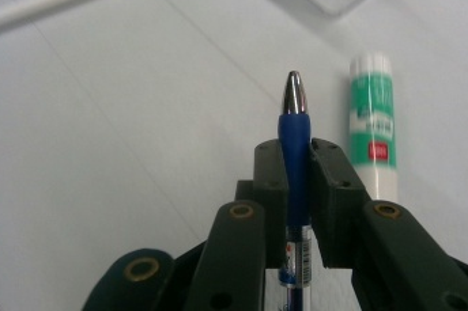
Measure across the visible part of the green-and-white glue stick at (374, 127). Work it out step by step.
True span ≈ 2.4 cm
Edge pixels: (348, 127), (393, 127)
Span in pixels = 393 - 348 = 45 px
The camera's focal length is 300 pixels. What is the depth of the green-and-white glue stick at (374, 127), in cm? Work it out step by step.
Distance = focal length × true span / span in pixels = 300 × 2.4 / 45 = 16.0 cm
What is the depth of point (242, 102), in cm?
19.8
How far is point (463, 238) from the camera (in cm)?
16.2
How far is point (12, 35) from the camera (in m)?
0.229
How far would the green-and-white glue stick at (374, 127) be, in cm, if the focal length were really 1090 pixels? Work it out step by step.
Distance = focal length × true span / span in pixels = 1090 × 2.4 / 45 = 58.1 cm
